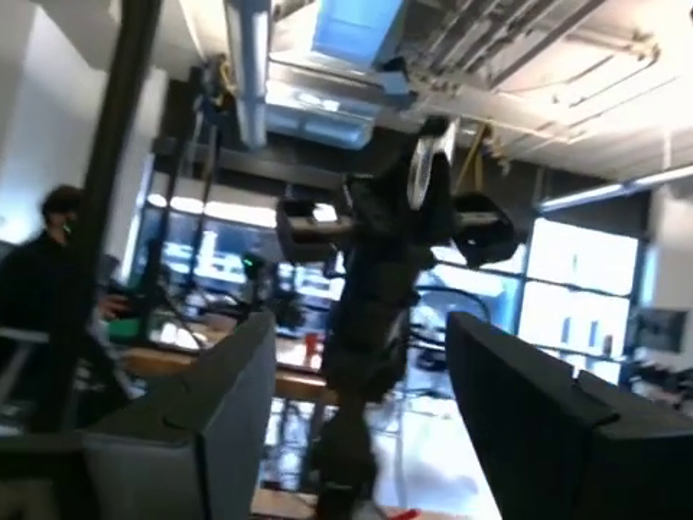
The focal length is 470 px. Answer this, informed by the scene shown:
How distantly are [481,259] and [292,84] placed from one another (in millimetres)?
3228

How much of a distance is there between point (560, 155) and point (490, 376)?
15.529ft

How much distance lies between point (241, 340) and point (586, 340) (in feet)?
16.416

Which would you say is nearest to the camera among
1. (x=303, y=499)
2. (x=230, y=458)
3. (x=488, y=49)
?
(x=230, y=458)

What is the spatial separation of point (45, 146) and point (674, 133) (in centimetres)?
486.5

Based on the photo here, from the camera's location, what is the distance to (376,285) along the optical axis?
0.376 metres

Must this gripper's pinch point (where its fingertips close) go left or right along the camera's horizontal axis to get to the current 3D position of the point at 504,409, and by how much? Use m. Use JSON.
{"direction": "right", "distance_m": 0.022}

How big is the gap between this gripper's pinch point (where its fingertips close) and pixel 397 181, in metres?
0.237

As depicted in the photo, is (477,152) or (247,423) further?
(477,152)

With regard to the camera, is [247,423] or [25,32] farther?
[25,32]

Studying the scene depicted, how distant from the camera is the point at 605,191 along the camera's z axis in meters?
4.111

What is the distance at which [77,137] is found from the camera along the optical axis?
12.883 ft

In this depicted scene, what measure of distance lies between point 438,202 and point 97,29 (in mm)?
4198

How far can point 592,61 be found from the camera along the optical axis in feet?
9.901

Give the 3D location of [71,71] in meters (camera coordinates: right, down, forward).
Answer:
(-2.284, -1.566, 3.776)

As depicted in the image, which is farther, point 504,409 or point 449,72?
point 449,72

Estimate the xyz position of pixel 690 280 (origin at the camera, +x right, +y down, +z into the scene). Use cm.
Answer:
(288.2, 17.5, 402.5)

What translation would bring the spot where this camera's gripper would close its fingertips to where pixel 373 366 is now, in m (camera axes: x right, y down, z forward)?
(0.018, 0.079, 0.322)

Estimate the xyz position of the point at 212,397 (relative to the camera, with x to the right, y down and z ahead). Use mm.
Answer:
(-19, 20, 66)

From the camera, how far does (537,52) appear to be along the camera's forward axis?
2.960 metres

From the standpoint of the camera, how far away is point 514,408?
3.15 inches

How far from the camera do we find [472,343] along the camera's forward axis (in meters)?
0.094

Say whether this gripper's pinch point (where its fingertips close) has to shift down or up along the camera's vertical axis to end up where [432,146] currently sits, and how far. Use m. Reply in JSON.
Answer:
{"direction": "up", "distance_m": 0.094}

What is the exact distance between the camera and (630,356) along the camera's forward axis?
3.921 m

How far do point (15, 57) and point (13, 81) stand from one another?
181 mm

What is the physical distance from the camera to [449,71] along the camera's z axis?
3345 mm

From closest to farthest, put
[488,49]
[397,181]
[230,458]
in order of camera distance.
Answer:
[230,458] → [397,181] → [488,49]
